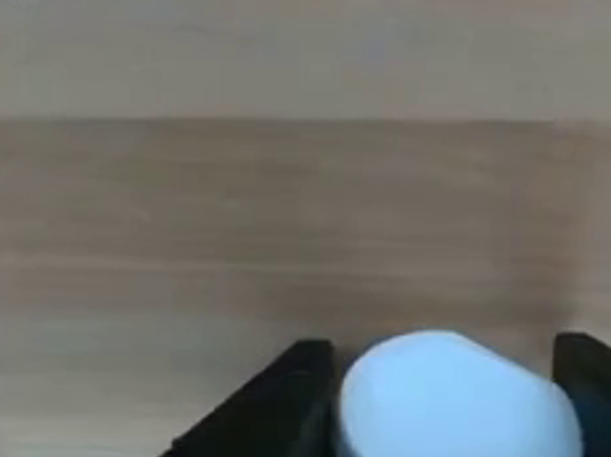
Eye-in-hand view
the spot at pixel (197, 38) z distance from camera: 0.09 m
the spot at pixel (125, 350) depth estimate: 0.11 m
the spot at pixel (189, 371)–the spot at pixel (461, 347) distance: 0.04 m
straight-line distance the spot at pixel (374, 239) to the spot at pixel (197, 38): 0.03 m
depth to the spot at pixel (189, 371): 0.11 m
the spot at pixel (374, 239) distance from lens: 0.10 m
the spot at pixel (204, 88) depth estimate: 0.09 m
